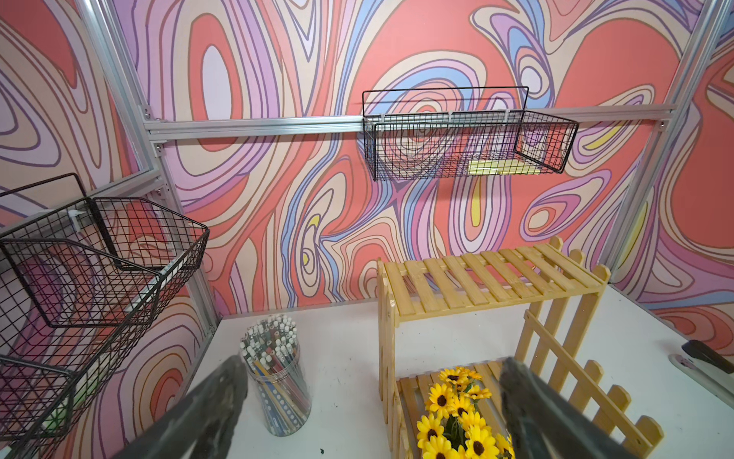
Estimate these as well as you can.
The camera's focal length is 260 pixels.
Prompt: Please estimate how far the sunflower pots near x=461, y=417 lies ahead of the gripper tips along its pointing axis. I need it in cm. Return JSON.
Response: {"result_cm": 11.4}

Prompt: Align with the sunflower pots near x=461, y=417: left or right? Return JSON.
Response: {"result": "right"}

